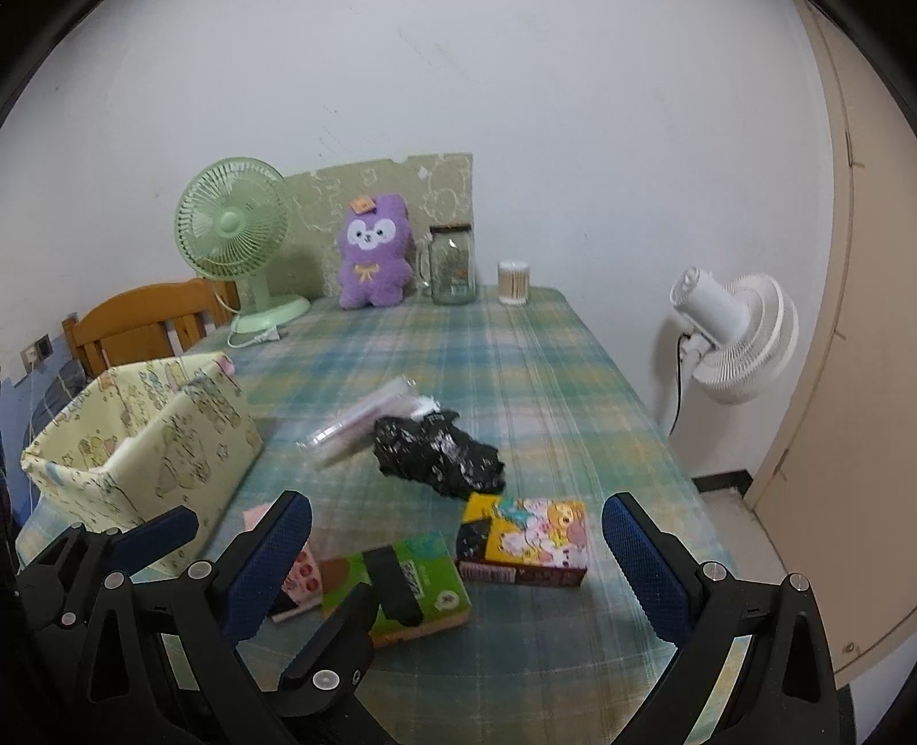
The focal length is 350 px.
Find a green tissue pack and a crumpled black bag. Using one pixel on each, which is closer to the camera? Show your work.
Green tissue pack: at (413, 579), depth ≈ 16.0 cm
Crumpled black bag: at (442, 453), depth ≈ 23.9 cm
Depths: 16.0 < 23.9
Answer: green tissue pack
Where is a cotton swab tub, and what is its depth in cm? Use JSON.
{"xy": [513, 284], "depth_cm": 57.9}
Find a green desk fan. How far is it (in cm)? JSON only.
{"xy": [230, 230], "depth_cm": 43.7}
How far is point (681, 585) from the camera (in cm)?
6.1
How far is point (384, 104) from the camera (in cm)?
50.5
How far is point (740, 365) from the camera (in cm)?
48.1
